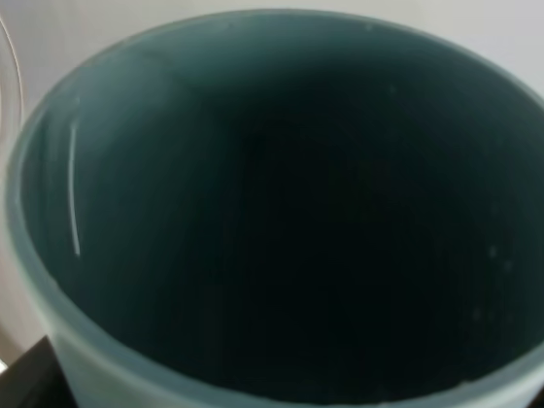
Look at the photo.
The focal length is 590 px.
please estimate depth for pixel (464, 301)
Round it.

Somewhere near 0.11 m.

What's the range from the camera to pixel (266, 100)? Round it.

0.11 m, roughly.

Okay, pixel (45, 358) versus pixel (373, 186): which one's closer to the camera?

Pixel (45, 358) is in front.

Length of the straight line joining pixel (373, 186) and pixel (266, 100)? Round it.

Around 0.03 m.

